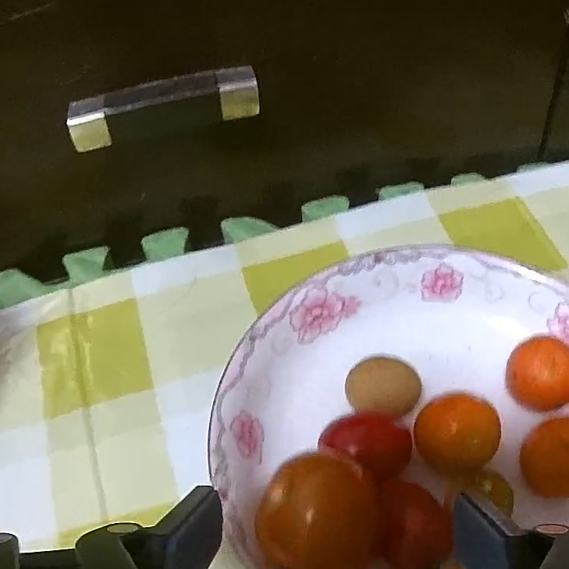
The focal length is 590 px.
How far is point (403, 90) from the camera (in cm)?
28.8
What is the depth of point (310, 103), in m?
0.279
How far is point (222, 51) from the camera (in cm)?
24.4
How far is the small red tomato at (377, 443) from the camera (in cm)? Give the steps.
Actual size ≈ 3.1 cm
Edges: (333, 421), (409, 460)
Apparent size = √((409 − 333)² + (460 − 421)²) = 85 px
Depth = focal length × actual size / apparent size = 590 × 3.1 / 85 = 21.5 cm
